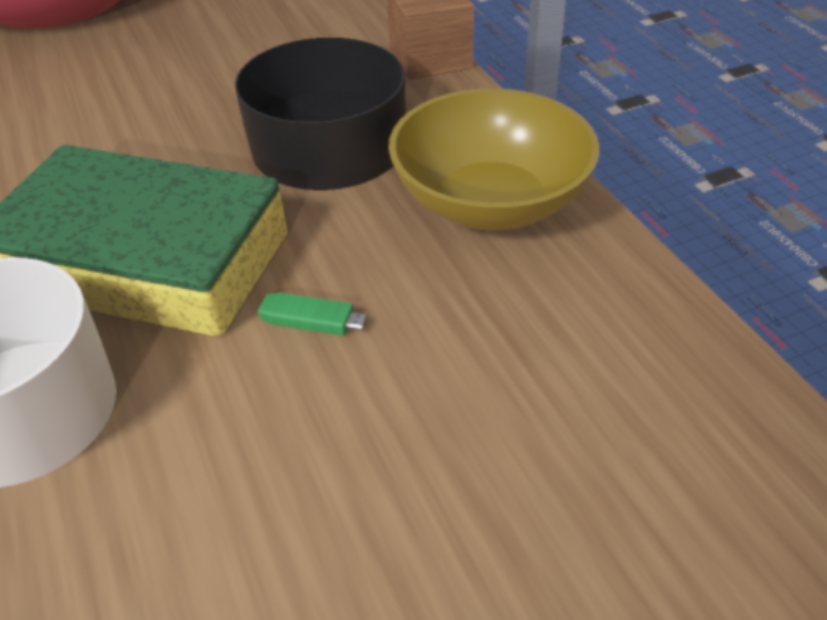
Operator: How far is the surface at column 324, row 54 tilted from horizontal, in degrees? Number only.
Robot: 89
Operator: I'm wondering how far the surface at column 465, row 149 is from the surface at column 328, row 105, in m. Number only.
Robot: 0.087
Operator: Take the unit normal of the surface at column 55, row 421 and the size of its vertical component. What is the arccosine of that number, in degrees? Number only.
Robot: 88
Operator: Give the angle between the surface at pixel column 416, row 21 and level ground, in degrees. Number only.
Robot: 88
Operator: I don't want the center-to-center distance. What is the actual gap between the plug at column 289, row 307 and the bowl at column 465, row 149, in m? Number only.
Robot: 0.058
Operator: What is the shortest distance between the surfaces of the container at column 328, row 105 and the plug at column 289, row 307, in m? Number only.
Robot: 0.081
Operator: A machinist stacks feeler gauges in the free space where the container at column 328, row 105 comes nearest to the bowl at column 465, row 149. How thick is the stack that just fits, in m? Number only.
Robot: 0.007
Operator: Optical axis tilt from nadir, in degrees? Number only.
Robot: 45
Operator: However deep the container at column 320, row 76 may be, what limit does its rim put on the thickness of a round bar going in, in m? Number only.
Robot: 0.083
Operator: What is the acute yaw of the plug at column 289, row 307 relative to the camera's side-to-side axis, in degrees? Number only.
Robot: 14
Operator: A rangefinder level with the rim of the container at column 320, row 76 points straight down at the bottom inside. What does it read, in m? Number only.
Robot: 0.031
